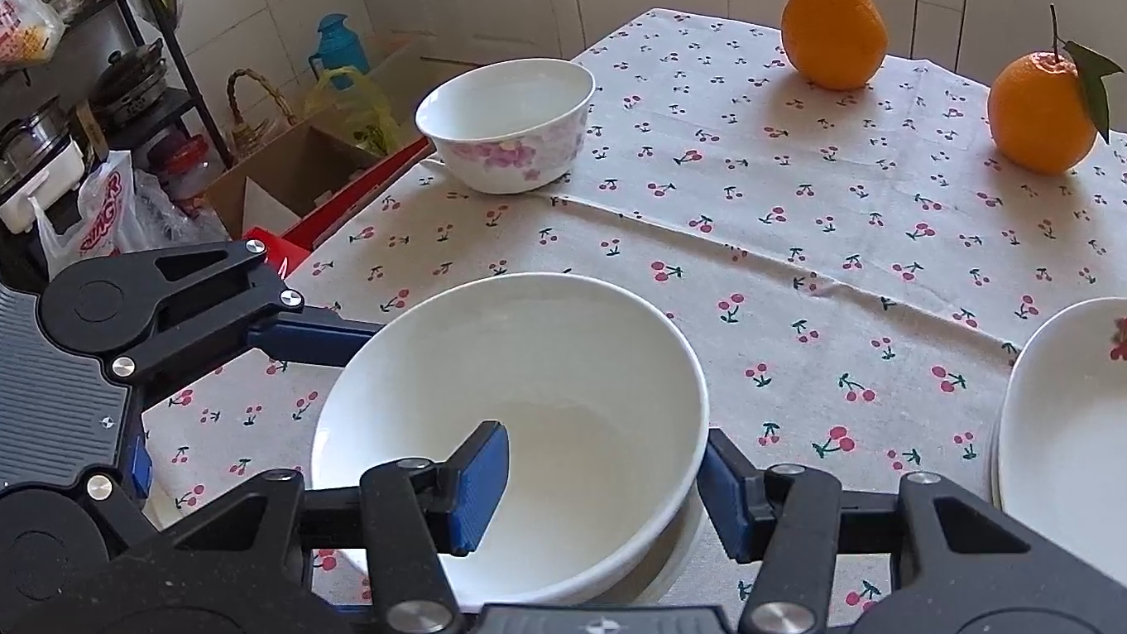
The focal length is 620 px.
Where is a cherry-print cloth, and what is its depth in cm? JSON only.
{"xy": [855, 268], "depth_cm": 30.2}
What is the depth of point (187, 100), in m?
1.126
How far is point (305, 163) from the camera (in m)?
1.042
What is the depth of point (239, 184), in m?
0.961
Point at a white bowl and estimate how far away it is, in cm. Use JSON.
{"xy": [533, 96], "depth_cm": 40.3}
